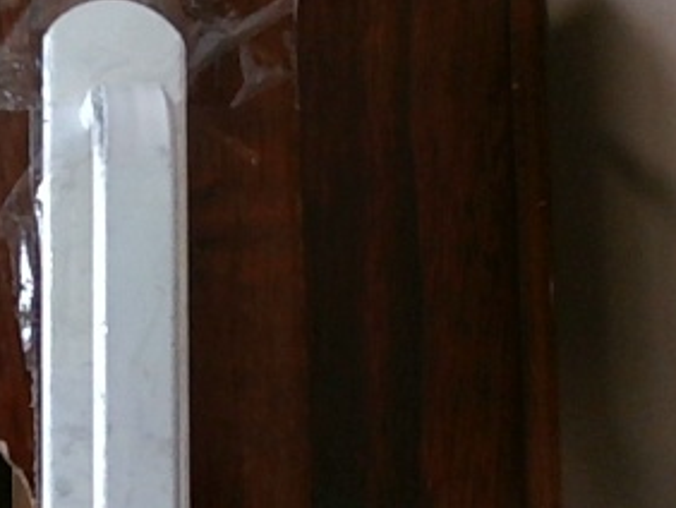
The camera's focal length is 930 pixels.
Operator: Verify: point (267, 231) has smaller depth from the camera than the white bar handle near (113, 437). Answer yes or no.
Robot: no
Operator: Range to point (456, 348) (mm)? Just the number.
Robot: 309
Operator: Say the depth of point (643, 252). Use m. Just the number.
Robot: 0.272
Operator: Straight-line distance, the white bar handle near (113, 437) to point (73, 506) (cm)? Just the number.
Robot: 1.5
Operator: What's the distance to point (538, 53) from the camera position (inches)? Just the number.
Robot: 12.3
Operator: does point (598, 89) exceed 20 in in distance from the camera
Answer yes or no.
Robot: no
